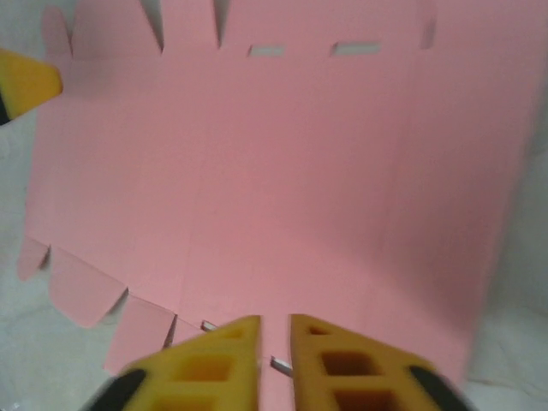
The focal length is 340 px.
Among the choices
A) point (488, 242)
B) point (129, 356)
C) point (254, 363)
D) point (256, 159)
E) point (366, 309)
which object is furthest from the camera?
point (129, 356)

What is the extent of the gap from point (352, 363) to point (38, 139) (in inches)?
11.79

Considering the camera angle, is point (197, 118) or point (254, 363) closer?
point (254, 363)

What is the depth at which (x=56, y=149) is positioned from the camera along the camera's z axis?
0.256 m

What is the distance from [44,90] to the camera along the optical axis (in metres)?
0.189

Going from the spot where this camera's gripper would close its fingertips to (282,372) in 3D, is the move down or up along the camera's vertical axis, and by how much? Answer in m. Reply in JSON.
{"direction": "down", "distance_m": 0.044}

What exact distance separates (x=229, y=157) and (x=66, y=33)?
0.604ft

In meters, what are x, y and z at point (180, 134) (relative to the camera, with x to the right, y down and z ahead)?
(-0.051, -0.041, 0.191)

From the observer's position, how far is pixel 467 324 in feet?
0.395

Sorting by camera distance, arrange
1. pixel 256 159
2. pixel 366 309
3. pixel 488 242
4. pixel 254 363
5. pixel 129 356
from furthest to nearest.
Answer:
pixel 129 356 → pixel 256 159 → pixel 366 309 → pixel 488 242 → pixel 254 363

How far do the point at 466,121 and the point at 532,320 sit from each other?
0.234 feet

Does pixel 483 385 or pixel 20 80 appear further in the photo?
pixel 20 80

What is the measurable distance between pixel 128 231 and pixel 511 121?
0.206 meters

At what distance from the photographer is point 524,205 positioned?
0.112 metres

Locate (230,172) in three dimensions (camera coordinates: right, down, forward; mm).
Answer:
(-20, -18, 173)

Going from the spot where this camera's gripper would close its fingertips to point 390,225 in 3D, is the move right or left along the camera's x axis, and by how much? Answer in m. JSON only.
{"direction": "right", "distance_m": 0.046}

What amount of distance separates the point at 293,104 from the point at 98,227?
0.162 m

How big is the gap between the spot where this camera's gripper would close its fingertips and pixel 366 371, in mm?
31

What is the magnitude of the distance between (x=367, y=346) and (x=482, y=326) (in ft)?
0.241

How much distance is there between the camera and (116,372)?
0.222m

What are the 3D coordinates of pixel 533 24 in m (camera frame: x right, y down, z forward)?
(0.087, -0.060, 0.110)

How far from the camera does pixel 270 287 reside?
0.531 feet

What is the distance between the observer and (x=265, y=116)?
0.162 m

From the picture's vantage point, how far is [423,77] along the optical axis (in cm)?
12.7

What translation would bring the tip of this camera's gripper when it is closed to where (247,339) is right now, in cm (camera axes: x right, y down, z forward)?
(-0.7, -0.5, -1.8)

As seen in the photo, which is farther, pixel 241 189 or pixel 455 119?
pixel 241 189

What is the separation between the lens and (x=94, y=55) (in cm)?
23.1
